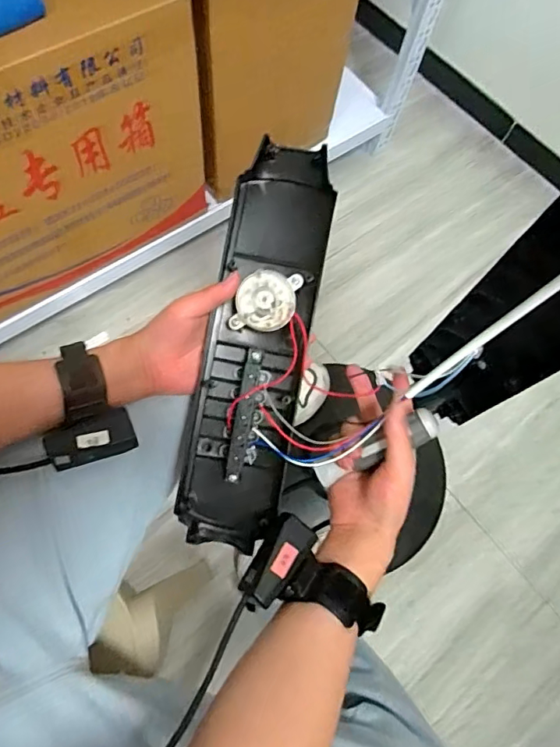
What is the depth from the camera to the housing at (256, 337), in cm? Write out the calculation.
Edge pixels: (290, 148), (217, 542)
Real size across the line of sight ≈ 36.2 cm
Apparent size = √((290 − 217)² + (542 − 148)²) = 401 px
Focal length ≈ 500 px
Depth = focal length × real size / apparent size = 500 × 36.2 / 401 = 45.1 cm
